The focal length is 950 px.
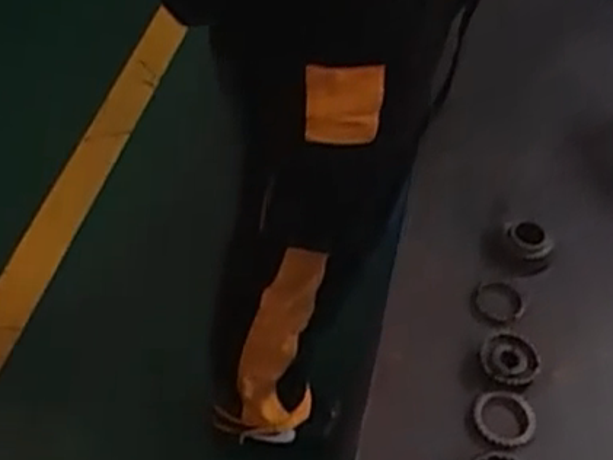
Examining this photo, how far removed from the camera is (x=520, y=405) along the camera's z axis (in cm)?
86.8

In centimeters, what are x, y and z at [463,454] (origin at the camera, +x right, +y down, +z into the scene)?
(13.9, 19.9, 84.1)

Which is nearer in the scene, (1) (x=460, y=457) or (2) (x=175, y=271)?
(1) (x=460, y=457)

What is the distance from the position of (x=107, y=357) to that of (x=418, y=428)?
943 millimetres

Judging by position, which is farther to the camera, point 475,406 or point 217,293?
point 217,293

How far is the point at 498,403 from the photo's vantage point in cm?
87.3

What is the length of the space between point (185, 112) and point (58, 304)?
0.630 meters

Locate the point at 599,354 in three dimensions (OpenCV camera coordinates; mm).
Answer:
(268, 114, 876)

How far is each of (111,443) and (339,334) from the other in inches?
21.71

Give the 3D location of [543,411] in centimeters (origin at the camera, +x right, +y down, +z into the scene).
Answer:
(21.9, 16.7, 88.0)

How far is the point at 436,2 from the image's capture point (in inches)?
35.92

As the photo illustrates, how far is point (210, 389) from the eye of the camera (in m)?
1.618

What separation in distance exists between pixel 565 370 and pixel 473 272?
0.154m

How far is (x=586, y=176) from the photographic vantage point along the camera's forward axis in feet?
3.602

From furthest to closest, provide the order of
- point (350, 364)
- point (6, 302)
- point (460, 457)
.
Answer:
point (6, 302) → point (350, 364) → point (460, 457)

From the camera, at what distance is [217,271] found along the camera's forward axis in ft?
4.756

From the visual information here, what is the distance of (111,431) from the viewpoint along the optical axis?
1.697 metres

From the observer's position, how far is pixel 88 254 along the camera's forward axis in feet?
5.320

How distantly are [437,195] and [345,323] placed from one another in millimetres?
319

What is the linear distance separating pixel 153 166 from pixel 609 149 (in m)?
0.627

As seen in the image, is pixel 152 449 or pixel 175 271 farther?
pixel 152 449

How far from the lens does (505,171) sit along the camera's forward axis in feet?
3.439

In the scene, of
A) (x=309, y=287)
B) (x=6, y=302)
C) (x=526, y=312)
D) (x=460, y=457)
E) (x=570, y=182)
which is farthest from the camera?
(x=6, y=302)
